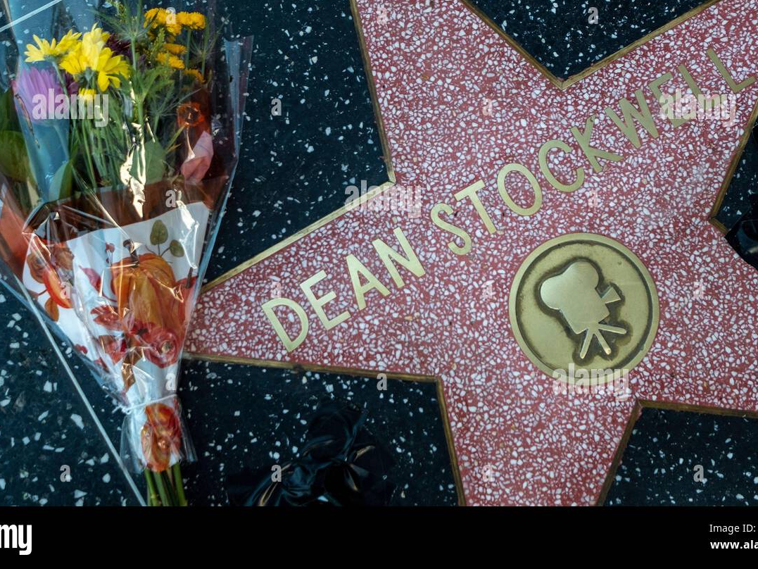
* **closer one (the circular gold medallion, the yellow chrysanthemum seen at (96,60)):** yellow chrysanthemum
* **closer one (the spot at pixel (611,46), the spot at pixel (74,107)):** spot at pixel (74,107)
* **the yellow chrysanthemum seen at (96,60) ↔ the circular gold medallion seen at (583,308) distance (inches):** 21.4
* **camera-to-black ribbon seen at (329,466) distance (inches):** 39.2
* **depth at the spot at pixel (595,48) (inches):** 43.2
